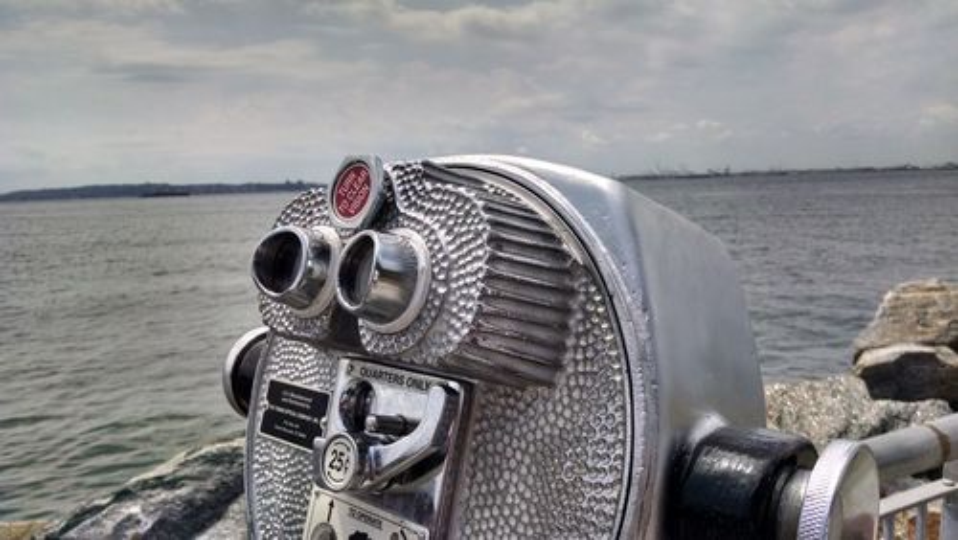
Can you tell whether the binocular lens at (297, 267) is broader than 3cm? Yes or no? yes
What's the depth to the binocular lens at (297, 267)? about 91.6cm
